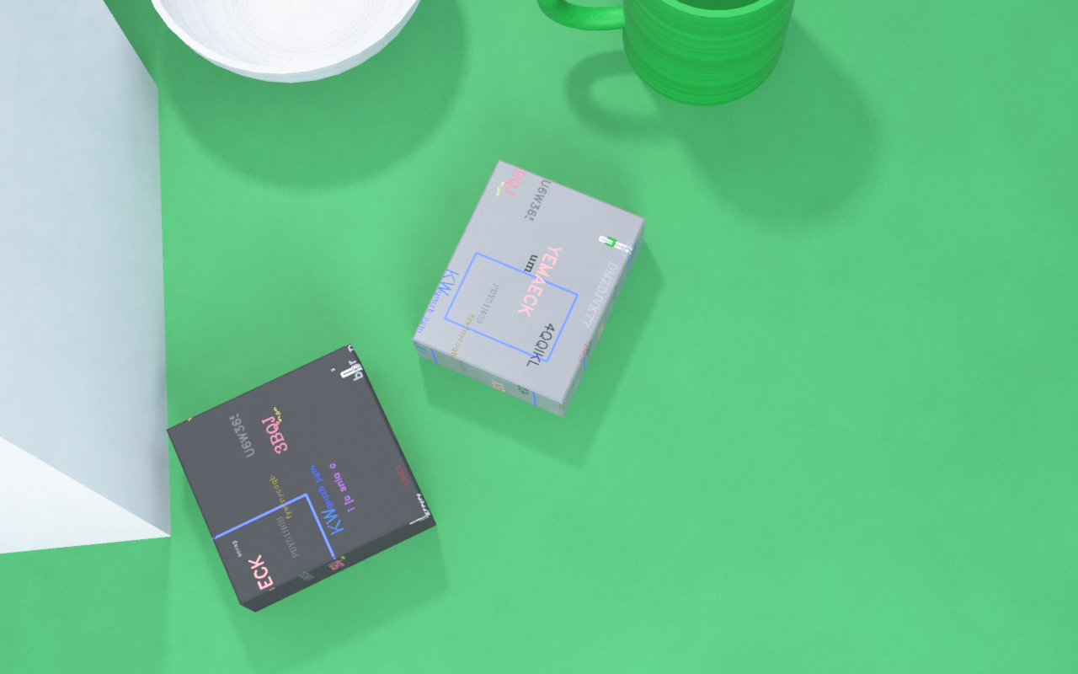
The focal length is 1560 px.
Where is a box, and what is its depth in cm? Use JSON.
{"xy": [300, 478], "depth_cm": 60.7}
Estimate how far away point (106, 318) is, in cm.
57.2
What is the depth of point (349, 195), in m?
0.671
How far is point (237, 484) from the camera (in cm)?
60.7
